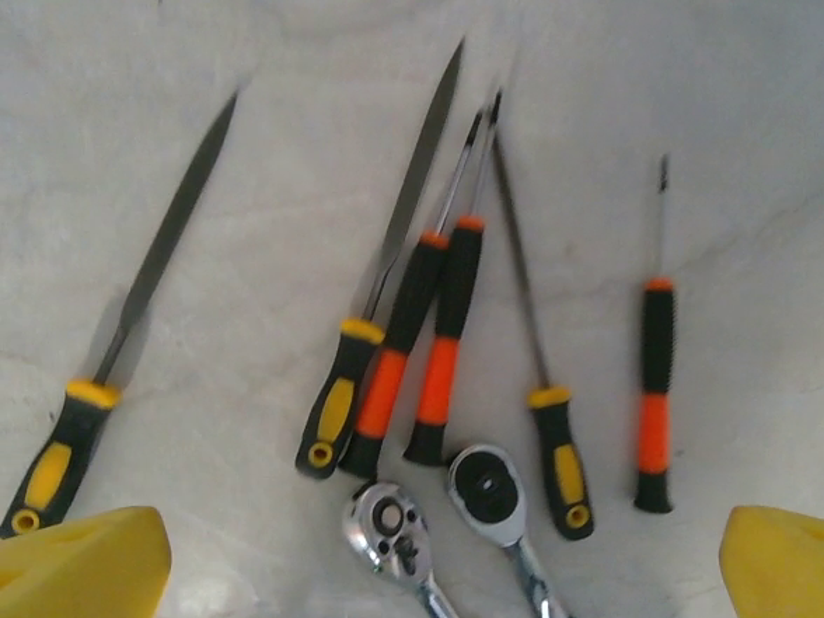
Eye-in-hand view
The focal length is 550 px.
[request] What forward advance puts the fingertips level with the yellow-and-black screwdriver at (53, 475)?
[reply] Around 3.1 inches
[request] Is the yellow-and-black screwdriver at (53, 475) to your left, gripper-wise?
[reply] Yes
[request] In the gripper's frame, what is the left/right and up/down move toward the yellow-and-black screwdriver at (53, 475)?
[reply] 5.2 inches left, then 2.1 inches down
